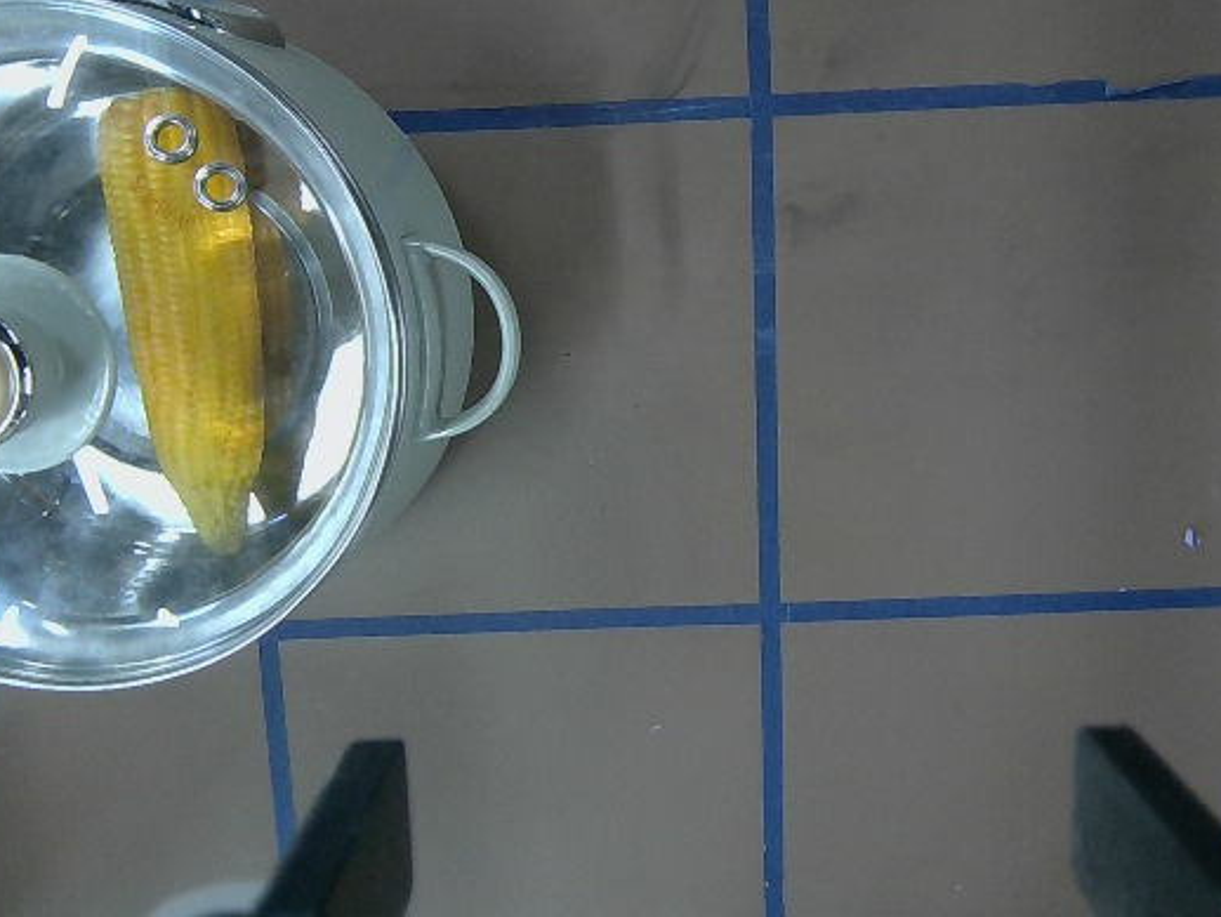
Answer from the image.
(1) Estimate the actual length of the corn at pixel [187, 274]. Report lengths in m. Roughly is fine.
Solution: My estimate is 0.18 metres.
